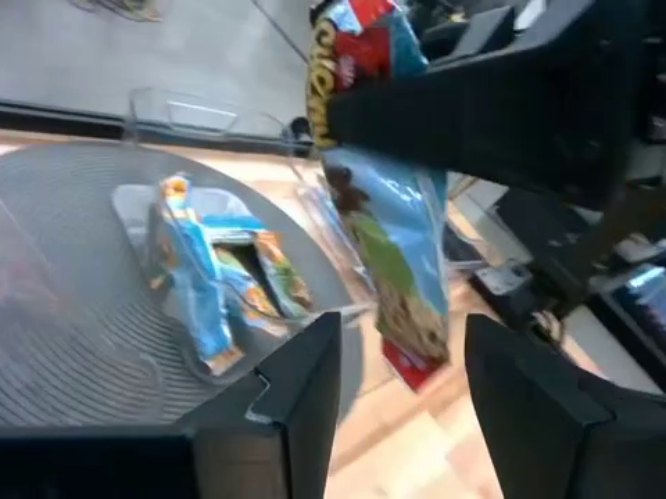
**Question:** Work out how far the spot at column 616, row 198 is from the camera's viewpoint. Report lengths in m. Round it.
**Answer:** Roughly 0.11m.

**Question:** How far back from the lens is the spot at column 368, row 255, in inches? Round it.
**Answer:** Roughly 5in from the viewpoint.

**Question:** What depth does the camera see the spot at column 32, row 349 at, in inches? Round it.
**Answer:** Approximately 12in.

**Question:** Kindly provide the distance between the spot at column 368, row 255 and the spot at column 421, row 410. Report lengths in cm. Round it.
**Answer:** Estimated: 38cm.

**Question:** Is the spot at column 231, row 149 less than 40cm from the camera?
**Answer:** nope

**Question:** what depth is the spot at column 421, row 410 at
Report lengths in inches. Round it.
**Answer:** Close to 18in.

